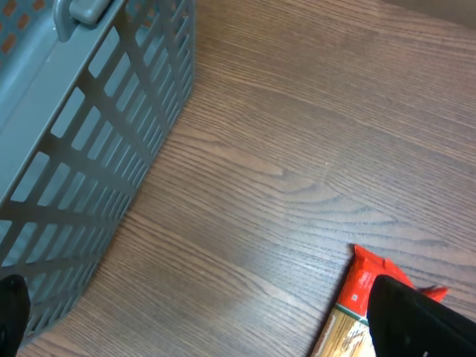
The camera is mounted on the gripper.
**Question:** Quick one: fingertip distance to the grey basket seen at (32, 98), in centimeters? Tell me briefly.
**Answer:** About 10.6 cm from the grey basket.

